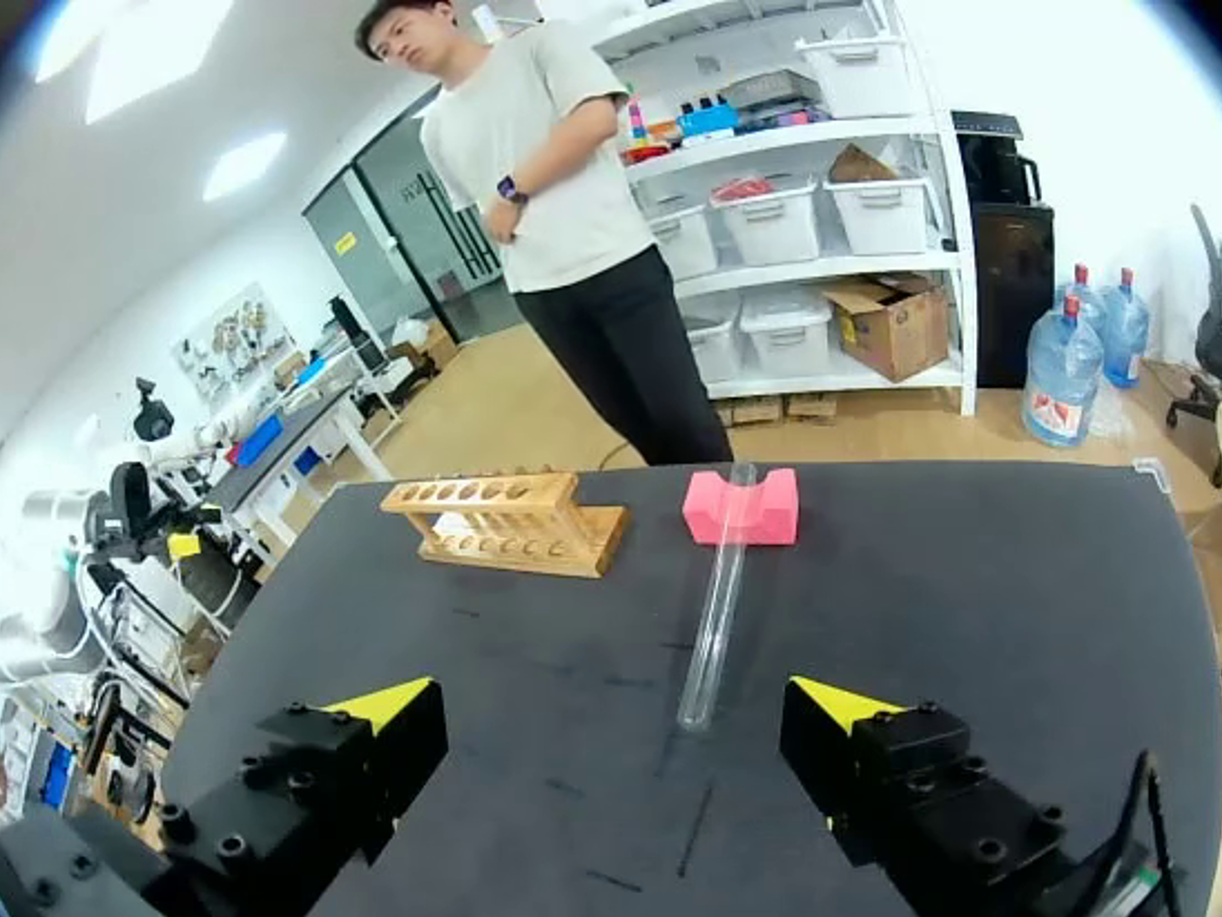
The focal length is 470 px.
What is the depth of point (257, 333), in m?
3.38
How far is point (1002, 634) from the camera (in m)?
0.22
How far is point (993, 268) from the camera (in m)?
1.00
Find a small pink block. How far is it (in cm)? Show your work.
Position in the image: (763, 523)
Edge pixels: (685, 506), (797, 506)
Apparent size = 797 − 685 = 112 px
Actual size ≈ 8.2 cm
Depth = focal length × actual size / apparent size = 470 × 8.2 / 112 = 34.4 cm
